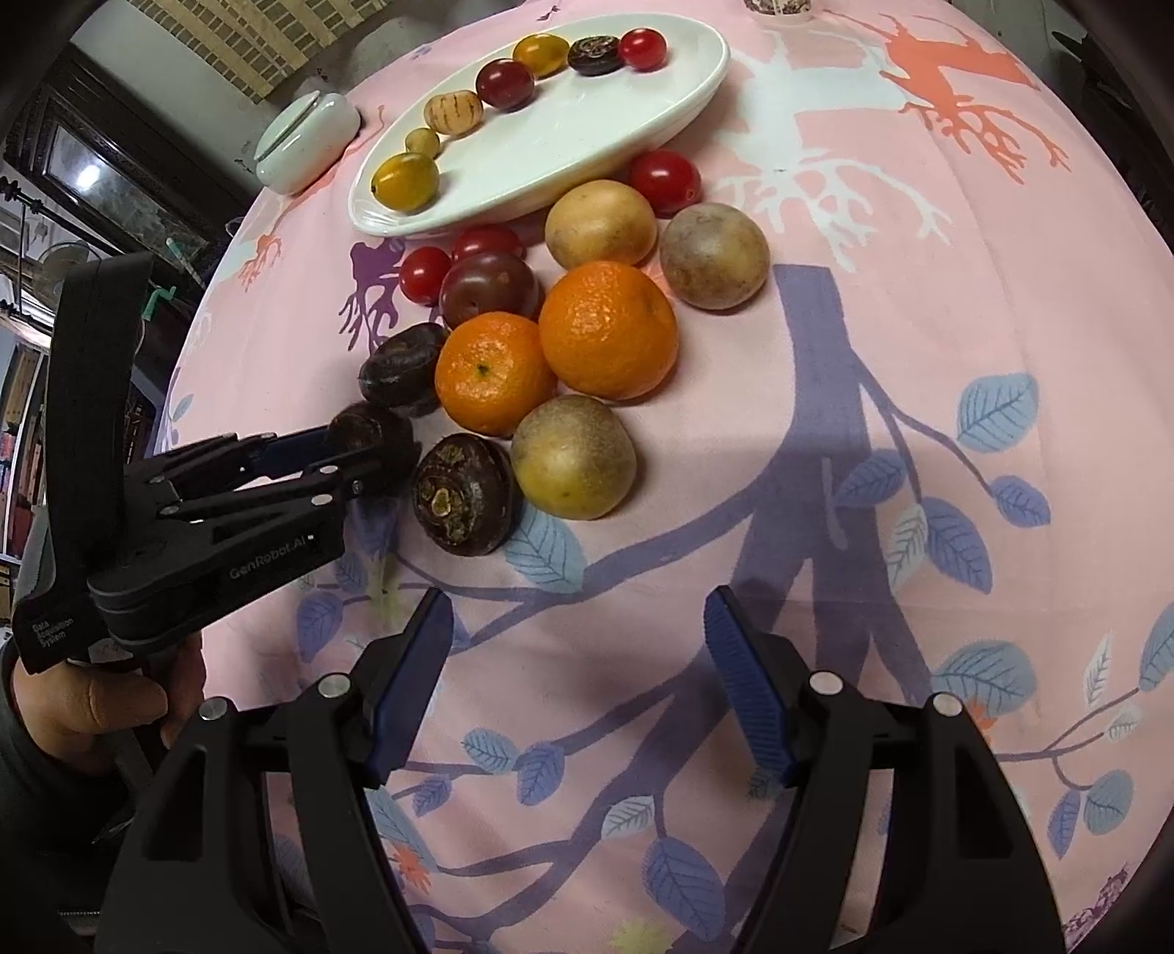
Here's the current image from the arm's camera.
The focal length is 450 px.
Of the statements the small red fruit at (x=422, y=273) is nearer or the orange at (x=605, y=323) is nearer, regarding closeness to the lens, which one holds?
the orange is nearer

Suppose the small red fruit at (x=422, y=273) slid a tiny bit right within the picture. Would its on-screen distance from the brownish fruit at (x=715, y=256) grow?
no

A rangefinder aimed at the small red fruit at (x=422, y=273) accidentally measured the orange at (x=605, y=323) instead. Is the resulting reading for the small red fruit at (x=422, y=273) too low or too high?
too low

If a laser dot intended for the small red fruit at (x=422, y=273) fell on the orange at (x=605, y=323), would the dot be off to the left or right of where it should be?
right

